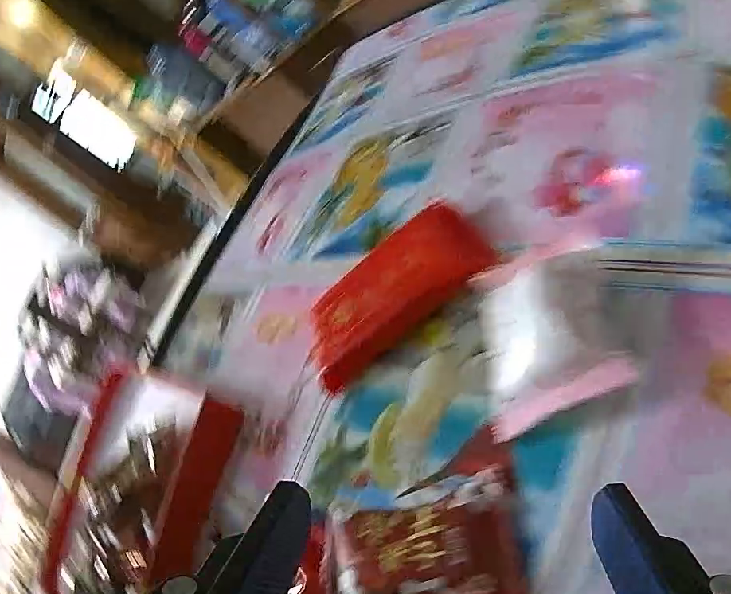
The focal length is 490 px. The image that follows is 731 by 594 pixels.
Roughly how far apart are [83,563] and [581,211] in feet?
1.403

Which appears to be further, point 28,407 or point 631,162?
point 28,407

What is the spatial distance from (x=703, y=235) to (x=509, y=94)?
183 mm

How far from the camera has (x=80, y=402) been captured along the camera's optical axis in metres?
2.866

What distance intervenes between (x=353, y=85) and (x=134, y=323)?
3.105m

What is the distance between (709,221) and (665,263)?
2.5cm

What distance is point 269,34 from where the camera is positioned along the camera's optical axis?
1373 millimetres

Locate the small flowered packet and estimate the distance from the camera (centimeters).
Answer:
(435, 551), 13.8 centimeters

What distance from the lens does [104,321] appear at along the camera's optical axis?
9.264 feet

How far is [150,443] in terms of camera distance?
324 mm

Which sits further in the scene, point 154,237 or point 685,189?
point 154,237

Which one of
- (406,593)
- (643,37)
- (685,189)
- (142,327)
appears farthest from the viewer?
(142,327)

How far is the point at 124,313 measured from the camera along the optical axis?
306.7 cm

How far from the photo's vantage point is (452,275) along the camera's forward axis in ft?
0.690

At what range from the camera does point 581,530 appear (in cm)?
12.3

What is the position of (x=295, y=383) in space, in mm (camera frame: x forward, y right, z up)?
(272, -40, -48)

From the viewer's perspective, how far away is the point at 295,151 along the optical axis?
521 millimetres

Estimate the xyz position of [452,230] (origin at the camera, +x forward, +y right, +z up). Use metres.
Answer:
(0.223, 0.039, 0.031)
